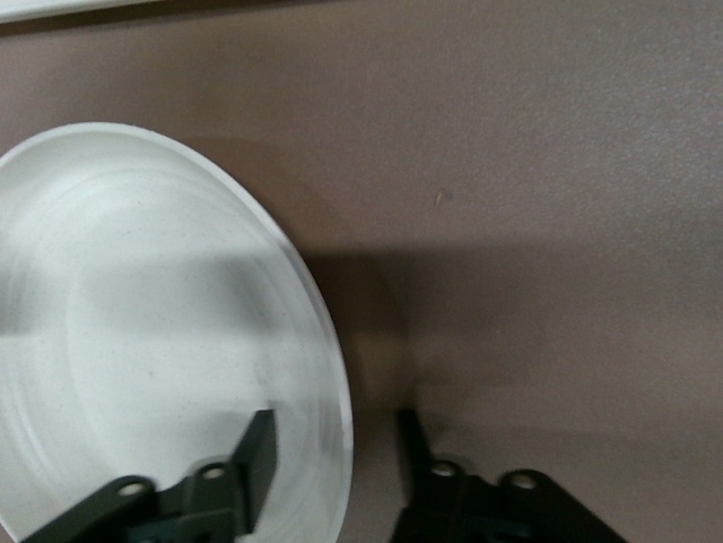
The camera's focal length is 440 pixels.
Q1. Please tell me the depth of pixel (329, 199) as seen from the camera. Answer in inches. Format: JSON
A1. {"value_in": 5.9}

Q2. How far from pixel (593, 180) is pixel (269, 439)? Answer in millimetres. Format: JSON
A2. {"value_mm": 132}

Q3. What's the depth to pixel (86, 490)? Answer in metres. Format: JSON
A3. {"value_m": 0.197}

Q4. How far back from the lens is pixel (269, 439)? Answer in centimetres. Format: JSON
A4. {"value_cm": 15.2}

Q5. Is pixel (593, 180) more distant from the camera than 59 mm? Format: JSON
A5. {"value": true}

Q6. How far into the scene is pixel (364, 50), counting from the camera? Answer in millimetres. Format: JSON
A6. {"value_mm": 140}

